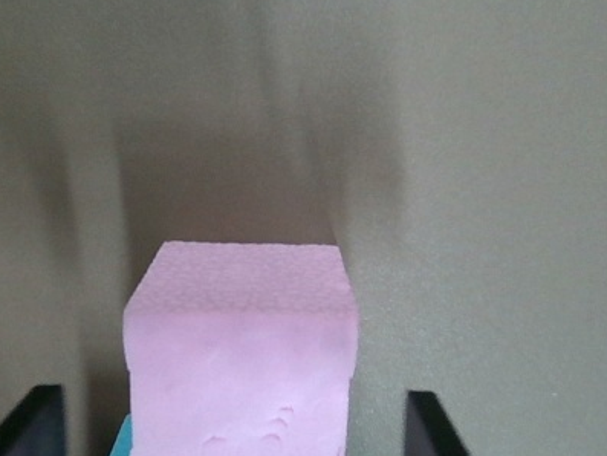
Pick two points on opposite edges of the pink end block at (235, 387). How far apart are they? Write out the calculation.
True span ≈ 5.3 cm
Edge pixels: (130, 385), (349, 390)
Span in pixels = √((349 - 130)² + (390 - 385)²) = 219 px
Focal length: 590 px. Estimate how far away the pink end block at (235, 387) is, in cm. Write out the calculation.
Distance = focal length × true span / span in pixels = 590 × 5.3 / 219 = 14.3 cm
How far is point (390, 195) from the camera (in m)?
0.20
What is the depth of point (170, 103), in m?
0.19
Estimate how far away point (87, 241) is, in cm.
20.3
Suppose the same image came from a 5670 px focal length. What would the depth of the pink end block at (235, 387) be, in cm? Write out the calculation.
Distance = focal length × true span / span in pixels = 5670 × 5.3 / 219 = 137.2 cm
